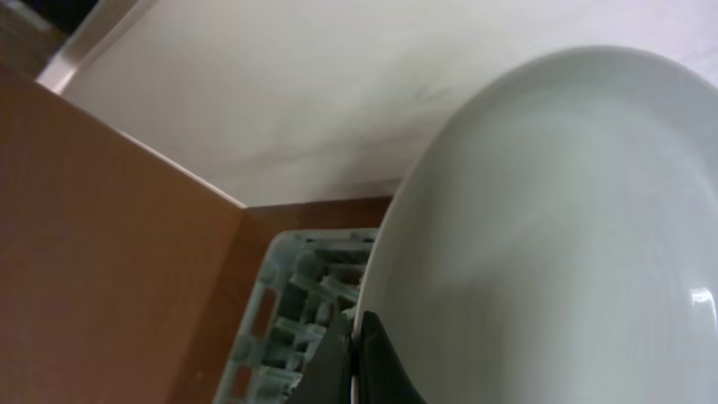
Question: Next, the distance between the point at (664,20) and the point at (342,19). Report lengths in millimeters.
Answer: 216

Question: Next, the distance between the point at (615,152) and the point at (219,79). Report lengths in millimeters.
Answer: 388

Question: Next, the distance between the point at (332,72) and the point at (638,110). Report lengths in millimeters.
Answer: 260

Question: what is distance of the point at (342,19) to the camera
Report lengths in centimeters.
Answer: 28.8

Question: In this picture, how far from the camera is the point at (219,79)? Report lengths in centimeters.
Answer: 40.7

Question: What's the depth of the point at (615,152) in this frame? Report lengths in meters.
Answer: 0.146

